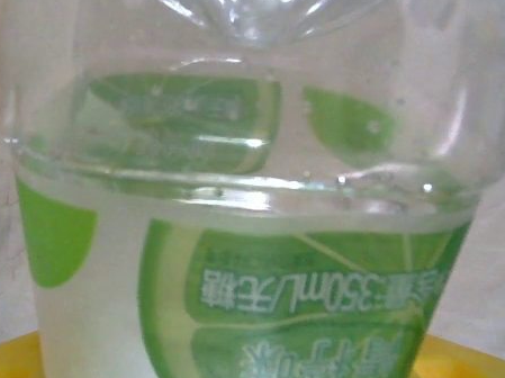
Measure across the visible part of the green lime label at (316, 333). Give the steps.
True size ≈ 3.6 cm
Opposite edges: (143, 331), (422, 335)
Size in pixels = √((422 - 143)² + (335 - 331)²) = 279 px
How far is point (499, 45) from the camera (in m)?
0.147
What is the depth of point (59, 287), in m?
0.061
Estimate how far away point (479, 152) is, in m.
0.158
